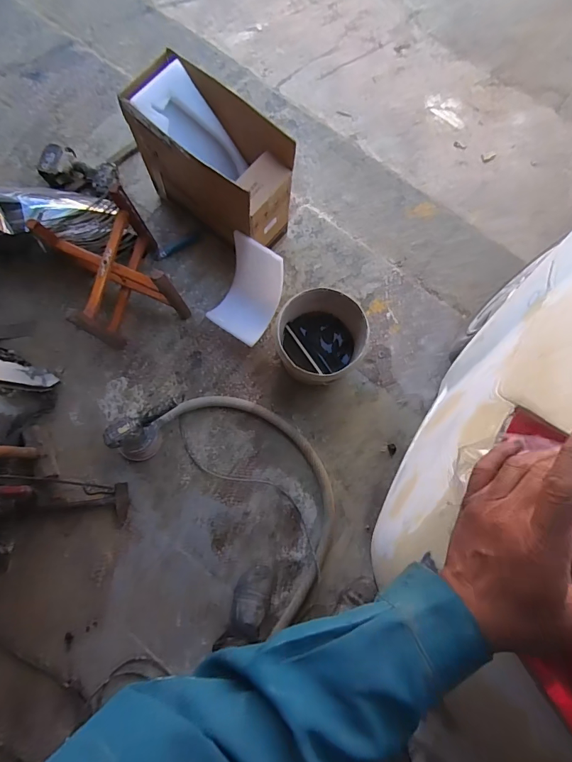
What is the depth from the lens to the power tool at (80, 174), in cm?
139.7
